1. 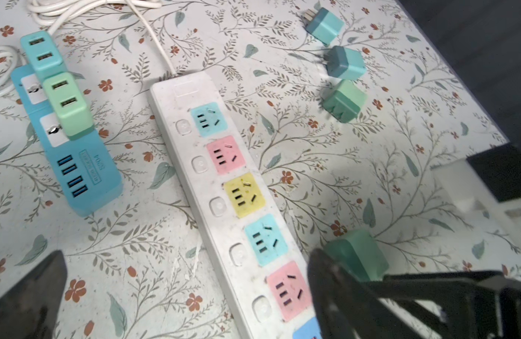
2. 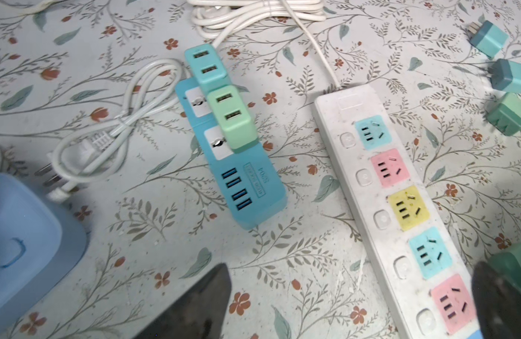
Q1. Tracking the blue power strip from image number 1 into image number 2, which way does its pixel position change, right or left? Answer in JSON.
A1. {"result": "right"}

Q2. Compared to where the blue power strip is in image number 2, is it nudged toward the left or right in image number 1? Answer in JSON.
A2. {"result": "left"}

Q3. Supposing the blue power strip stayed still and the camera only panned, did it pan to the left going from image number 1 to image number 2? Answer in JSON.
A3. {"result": "yes"}

